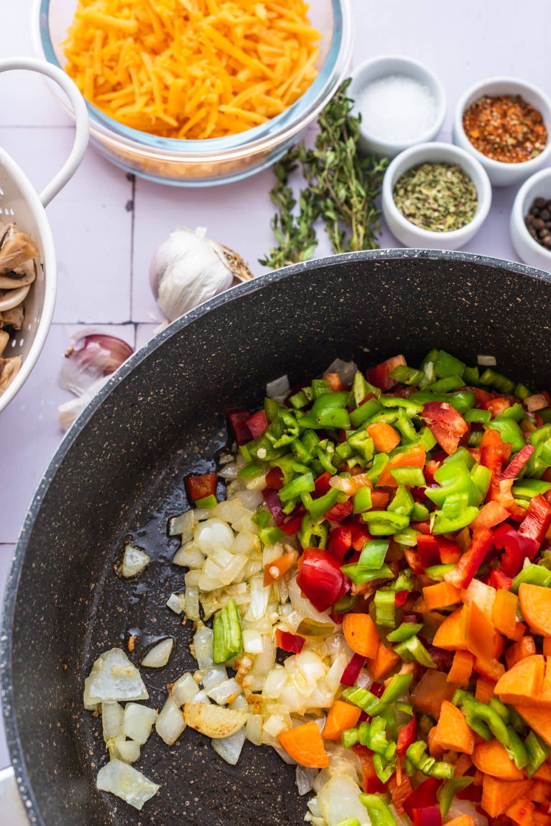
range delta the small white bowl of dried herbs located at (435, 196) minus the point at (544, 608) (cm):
11.5
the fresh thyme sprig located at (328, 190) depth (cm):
63.4
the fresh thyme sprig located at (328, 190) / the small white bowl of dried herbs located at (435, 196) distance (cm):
6.1
